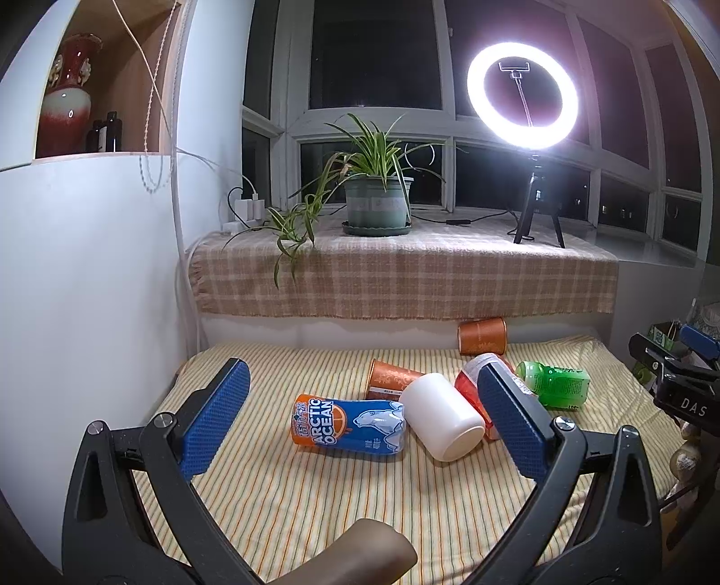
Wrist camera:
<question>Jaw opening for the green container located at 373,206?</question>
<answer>About 119 millimeters across.</answer>
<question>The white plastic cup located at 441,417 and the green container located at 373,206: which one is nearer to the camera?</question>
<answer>The white plastic cup is nearer the lens.</answer>
